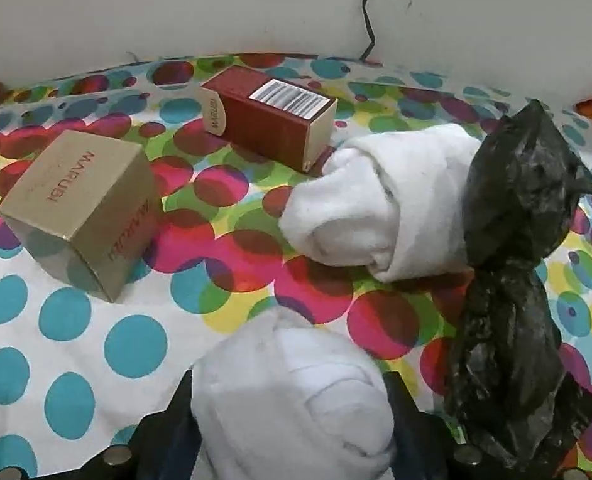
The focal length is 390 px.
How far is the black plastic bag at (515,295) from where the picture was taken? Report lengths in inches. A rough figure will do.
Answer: 4 inches
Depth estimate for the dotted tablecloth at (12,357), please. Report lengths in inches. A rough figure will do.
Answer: 5 inches
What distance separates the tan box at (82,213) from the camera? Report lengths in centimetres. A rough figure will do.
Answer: 11 centimetres
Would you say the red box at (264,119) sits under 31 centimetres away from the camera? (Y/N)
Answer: Y
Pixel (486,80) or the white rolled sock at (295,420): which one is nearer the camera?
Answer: the white rolled sock at (295,420)
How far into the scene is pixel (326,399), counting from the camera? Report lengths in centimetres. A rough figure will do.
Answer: 8 centimetres
